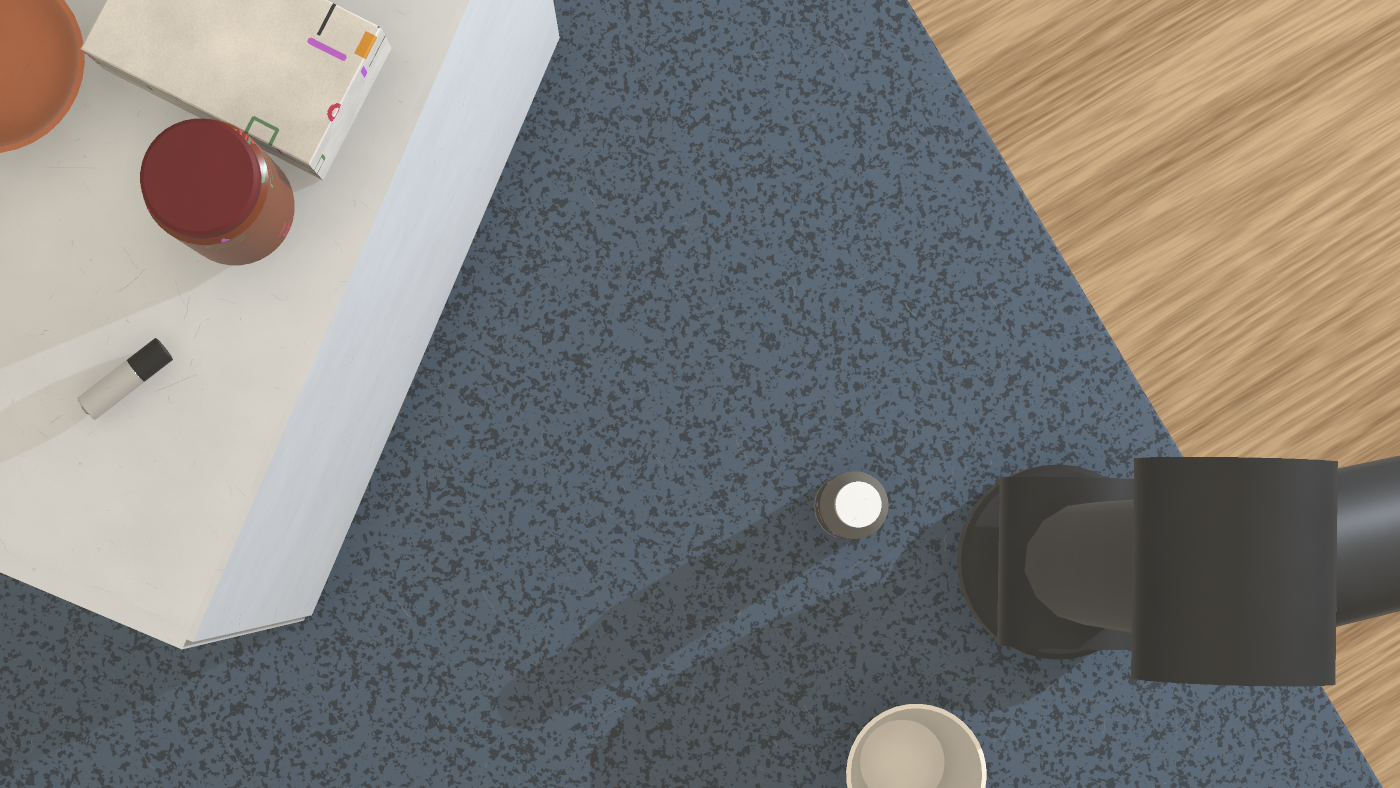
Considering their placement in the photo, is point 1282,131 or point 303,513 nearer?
point 303,513

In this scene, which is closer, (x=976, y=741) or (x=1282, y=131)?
(x=976, y=741)

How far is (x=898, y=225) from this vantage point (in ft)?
6.678

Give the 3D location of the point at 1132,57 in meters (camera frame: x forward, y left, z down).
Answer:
(2.704, -0.400, -0.311)

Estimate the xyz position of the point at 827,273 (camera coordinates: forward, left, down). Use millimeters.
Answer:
(2033, -89, -84)

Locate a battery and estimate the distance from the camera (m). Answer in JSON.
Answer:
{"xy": [124, 379], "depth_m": 1.476}

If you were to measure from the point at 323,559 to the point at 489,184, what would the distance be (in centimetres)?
27.7

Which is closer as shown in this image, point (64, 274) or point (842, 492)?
point (64, 274)

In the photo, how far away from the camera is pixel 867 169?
2037 mm

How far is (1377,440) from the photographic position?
269.1 cm

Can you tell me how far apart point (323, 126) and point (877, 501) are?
1.957ft

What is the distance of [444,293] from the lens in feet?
6.534

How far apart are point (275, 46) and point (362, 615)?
662 mm

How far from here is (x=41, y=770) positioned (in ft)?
6.580

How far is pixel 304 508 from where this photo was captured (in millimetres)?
1716

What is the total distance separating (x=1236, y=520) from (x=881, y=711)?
0.646 metres

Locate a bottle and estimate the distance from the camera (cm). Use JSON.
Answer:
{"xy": [851, 505], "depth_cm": 191.0}

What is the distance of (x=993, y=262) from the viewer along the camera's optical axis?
2.035m

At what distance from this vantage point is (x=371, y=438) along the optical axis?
6.294 feet
